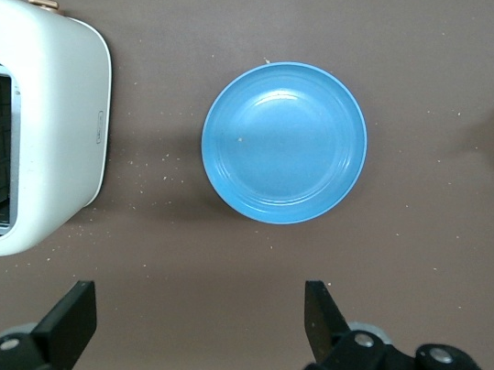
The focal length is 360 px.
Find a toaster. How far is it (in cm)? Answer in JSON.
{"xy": [28, 67], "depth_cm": 27.6}
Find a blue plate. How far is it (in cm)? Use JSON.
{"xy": [285, 136], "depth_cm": 44.3}
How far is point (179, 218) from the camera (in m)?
0.472
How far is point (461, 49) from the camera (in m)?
0.430
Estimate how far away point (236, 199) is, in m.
0.449
